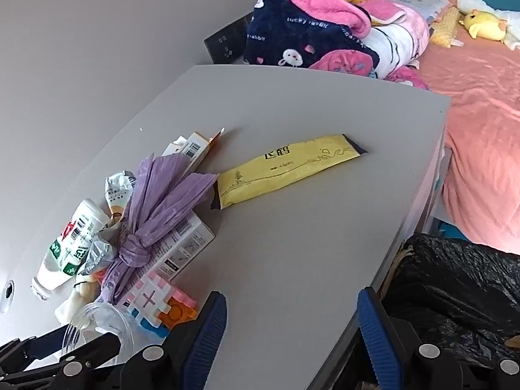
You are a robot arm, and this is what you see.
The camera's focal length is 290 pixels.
Rotate this image 180 degrees: would the duck plush @ (483, 25) then appear lower than the yellow sachet @ (280, 167)?
(A) yes
(B) no
=> A
If y grows downward from the top of the photo, does the yellow sachet @ (280, 167) have a smaller y than the duck plush @ (483, 25)?
(A) no
(B) yes
=> A
First claim: the duck plush @ (483, 25) is not nearer the camera than the yellow sachet @ (280, 167). Second claim: the yellow sachet @ (280, 167) is not nearer the camera than the duck plush @ (483, 25). Which is accurate, the second claim or the first claim?
(A) the second claim
(B) the first claim
=> B
With pixel x growing to the right, is the x of the yellow sachet @ (280, 167) minus the x of the duck plush @ (483, 25) negative or positive?
(A) positive
(B) negative
=> B
For someone facing the lens head-on, which arm, right or left, could reach the duck plush @ (483, 25) without crossing their body?
(A) left
(B) right
=> A
